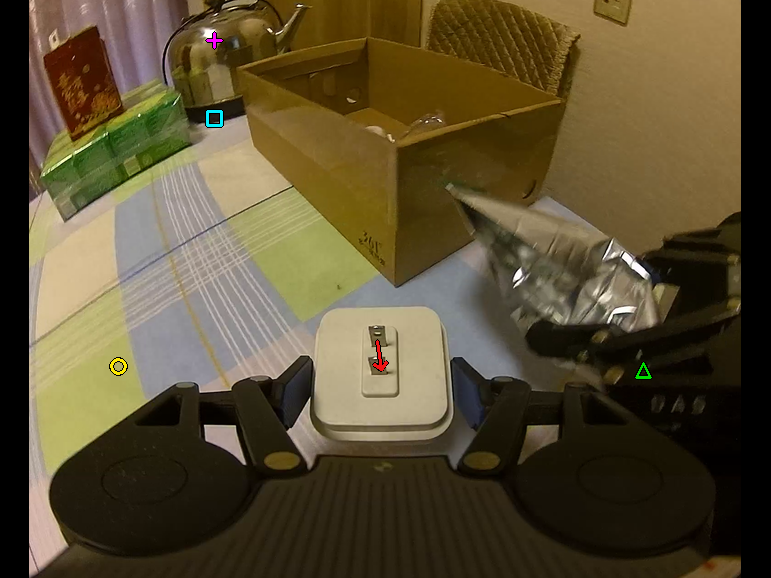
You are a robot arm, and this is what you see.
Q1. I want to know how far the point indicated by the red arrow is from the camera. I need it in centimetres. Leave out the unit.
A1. 13.1

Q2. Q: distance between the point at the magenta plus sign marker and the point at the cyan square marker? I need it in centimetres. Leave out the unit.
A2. 15.1

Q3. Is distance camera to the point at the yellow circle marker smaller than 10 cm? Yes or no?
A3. No.

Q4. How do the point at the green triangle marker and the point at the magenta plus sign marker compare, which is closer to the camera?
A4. point at the green triangle marker

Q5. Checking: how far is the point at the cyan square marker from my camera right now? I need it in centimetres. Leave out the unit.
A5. 50.5

